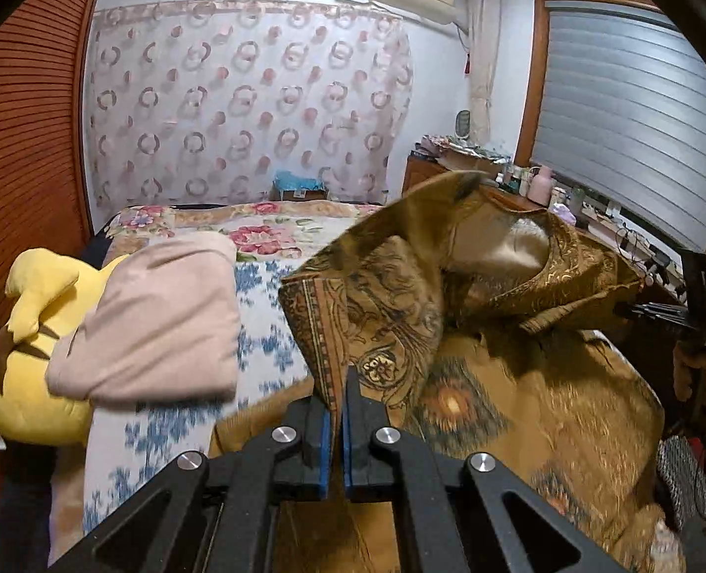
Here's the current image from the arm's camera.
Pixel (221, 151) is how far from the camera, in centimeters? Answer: Around 167.3 cm.
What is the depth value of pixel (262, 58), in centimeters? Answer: Around 144.8 cm.
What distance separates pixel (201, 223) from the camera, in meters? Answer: Around 1.128 m.
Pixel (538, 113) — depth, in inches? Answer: Around 58.8 in.
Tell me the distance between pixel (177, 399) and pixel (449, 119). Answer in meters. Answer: Around 2.550 m.
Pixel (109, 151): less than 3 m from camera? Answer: Yes.
